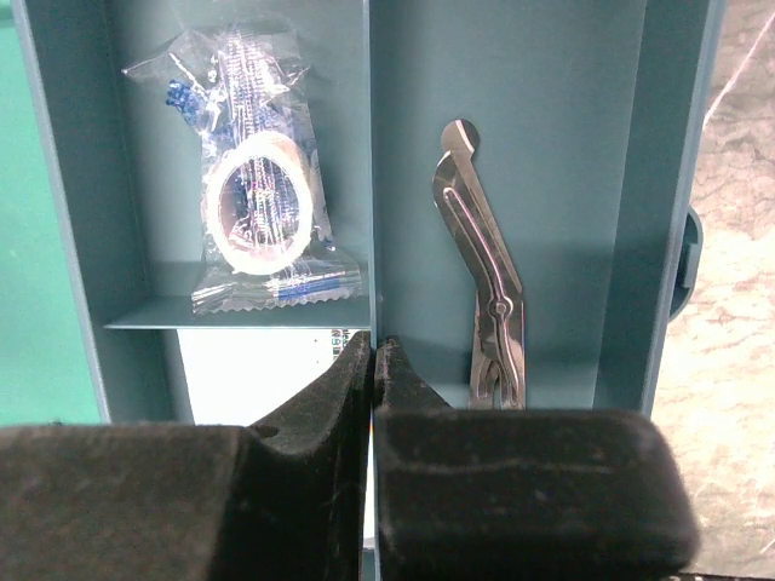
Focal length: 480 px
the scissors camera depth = 14.0 centimeters
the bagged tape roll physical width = 2.7 centimeters
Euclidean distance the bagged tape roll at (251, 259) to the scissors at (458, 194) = 6.2 centimeters
